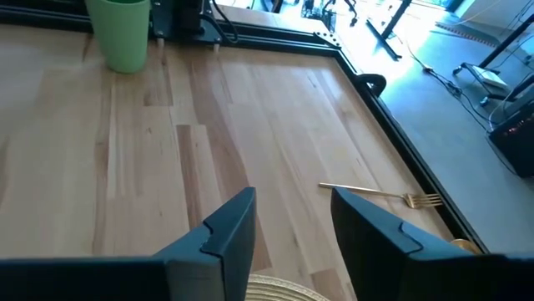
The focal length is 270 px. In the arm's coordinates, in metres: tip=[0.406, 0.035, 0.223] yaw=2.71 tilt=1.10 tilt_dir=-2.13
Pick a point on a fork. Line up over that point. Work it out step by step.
Fork: pixel (385, 195)
Going straight down, the gripper lands: below the image
Error right in the image ~ 0.245 m
Error up in the image ~ 0.185 m
Image right, in the arm's axes = (cos(yaw), sin(yaw)) = (cos(2.71), sin(2.71)) = (-0.908, 0.418)
Image up, in the arm's axes = (-sin(yaw), cos(yaw)) = (-0.418, -0.908)
Move = error right * image right + error up * image up = 0.245 * (-0.908, 0.418) + 0.185 * (-0.418, -0.908) = (-0.300, -0.066) m
Goal = tip + move = (0.406, 0.035) + (-0.300, -0.066) = (0.106, -0.031) m
Length of the move = sqrt((-0.300)**2 + (-0.066)**2) = 0.307 m
Lined up already (within 0.02 m)? 0.307 >= 0.02, so no
